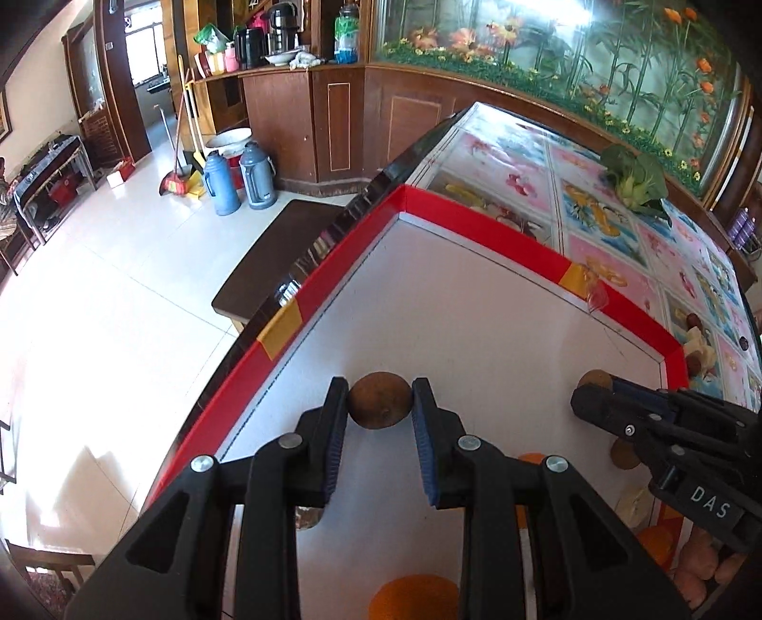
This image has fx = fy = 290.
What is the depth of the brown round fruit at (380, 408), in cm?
11.0
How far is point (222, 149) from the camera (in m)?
1.186
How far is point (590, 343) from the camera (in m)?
0.154
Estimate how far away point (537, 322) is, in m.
0.157
